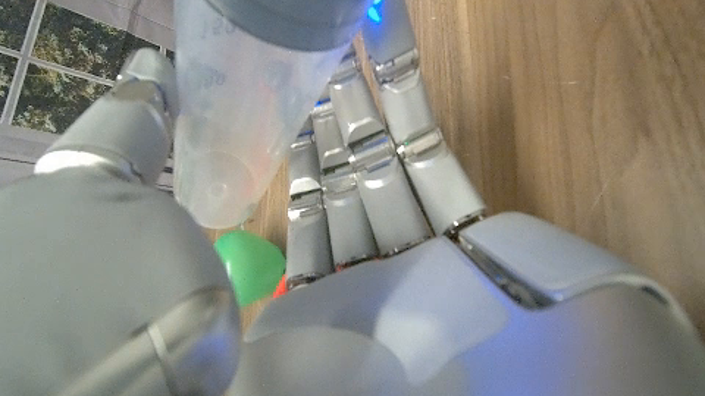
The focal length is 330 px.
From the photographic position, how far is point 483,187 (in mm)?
200

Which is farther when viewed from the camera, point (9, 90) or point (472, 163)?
point (9, 90)

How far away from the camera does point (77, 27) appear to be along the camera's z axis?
59.1cm

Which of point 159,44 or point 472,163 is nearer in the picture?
point 472,163

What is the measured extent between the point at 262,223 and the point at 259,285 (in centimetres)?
10.8

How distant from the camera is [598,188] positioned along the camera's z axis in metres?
0.157

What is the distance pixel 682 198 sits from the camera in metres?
0.135

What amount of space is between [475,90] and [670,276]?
133 millimetres

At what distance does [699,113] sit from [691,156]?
0.017m

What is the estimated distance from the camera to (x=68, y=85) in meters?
0.567

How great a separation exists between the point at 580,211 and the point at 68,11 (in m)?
0.835

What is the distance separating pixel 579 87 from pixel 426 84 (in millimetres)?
103

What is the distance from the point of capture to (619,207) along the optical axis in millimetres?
150

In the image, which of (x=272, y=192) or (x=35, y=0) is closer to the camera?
(x=272, y=192)

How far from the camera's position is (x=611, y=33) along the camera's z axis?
6.43 inches

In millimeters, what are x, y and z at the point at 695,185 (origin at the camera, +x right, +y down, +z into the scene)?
(136, -5, 133)

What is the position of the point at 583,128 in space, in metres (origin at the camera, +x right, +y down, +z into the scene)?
(0.116, -0.032, 0.166)

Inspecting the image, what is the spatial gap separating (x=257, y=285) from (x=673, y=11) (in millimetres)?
328

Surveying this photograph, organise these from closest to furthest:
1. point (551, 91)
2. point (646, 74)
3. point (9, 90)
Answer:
point (646, 74)
point (551, 91)
point (9, 90)

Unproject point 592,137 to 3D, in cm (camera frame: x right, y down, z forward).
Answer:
(11.7, -2.8, 16.2)

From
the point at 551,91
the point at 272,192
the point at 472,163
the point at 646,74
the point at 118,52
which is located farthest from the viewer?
the point at 118,52

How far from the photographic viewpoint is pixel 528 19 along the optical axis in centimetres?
19.7

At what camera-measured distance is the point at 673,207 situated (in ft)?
0.449
